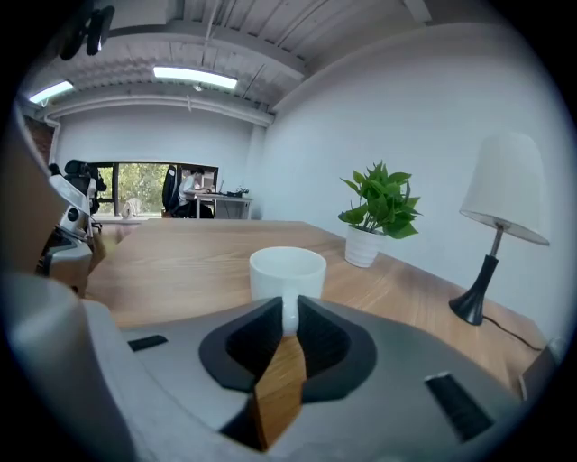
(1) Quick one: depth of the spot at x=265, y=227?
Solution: 58.5 cm.
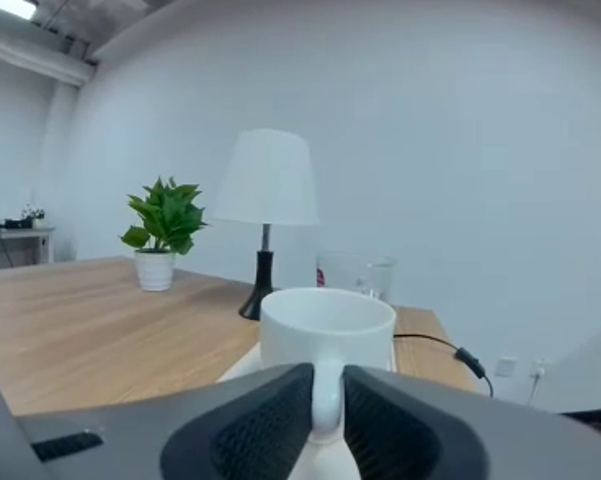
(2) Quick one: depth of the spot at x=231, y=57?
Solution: 127.6 cm.
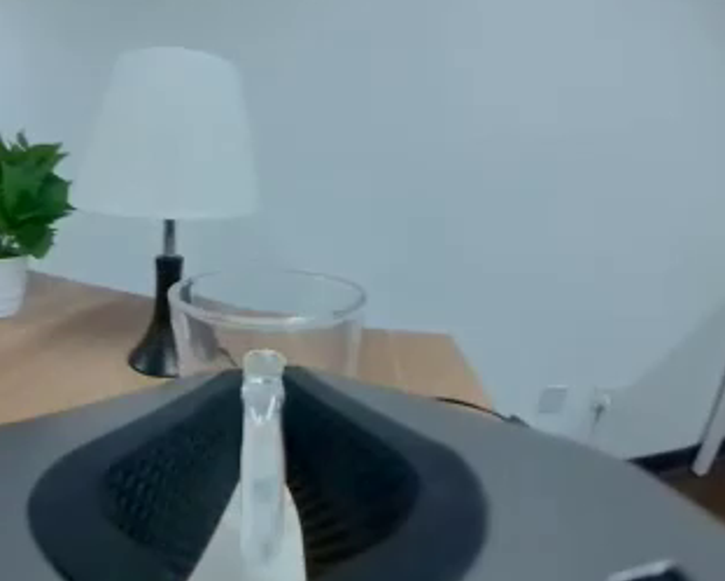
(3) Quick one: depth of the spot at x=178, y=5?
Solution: 72.8 cm.
